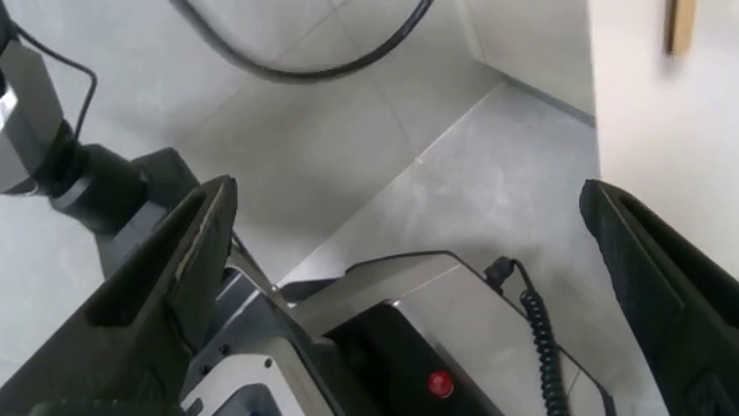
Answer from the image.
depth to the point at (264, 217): 40.6 inches
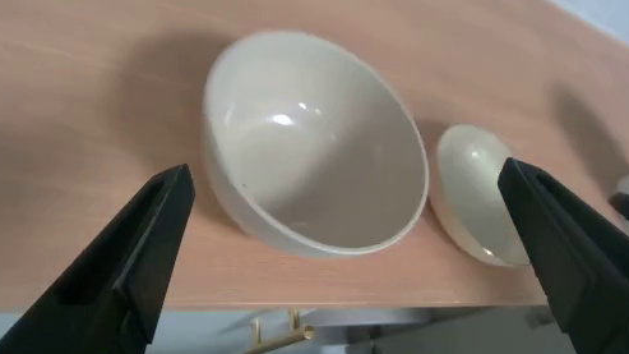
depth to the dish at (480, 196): 16.2 inches
